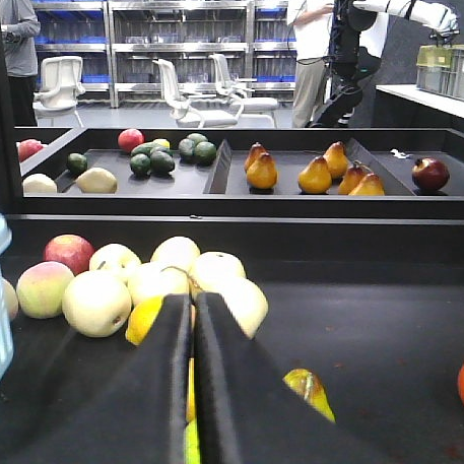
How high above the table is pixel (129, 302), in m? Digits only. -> 0.041
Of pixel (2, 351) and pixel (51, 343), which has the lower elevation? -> pixel (51, 343)
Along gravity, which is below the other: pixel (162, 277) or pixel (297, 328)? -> pixel (297, 328)
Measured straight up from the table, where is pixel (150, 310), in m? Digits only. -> 0.060
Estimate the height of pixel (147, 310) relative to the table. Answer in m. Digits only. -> 0.060
